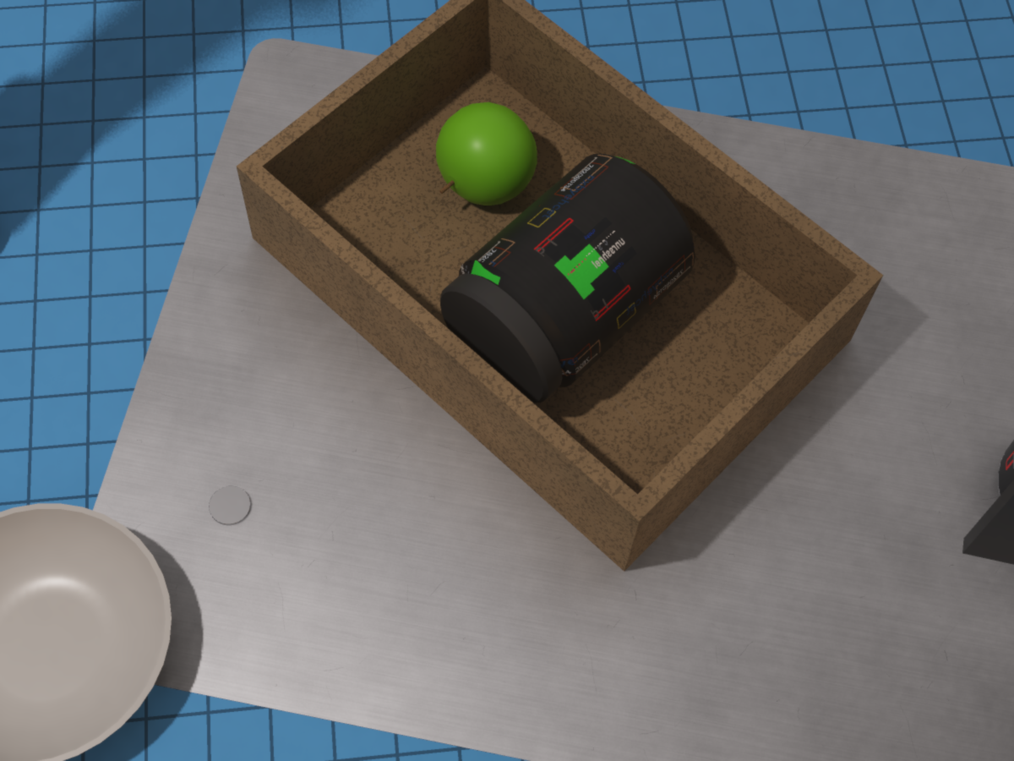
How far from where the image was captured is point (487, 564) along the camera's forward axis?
81.0cm

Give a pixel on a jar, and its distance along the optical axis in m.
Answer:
(570, 275), 0.790 m

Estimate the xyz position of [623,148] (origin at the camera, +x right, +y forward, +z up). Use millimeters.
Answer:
(70, 902, 140)

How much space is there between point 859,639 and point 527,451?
20.3cm

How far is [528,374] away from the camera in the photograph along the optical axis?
802 mm

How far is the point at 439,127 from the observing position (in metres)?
0.935

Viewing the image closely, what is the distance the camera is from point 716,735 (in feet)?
2.535

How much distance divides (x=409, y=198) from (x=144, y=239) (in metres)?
0.160

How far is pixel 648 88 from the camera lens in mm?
959

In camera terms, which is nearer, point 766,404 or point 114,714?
point 114,714

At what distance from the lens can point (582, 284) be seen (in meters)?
0.791

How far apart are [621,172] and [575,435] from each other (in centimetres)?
14.9

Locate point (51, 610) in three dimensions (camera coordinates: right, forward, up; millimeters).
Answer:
(-239, 788, -121)

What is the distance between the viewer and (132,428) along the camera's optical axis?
840 mm

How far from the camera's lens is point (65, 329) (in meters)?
0.868

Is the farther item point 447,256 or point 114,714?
point 447,256

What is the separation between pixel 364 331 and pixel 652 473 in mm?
184
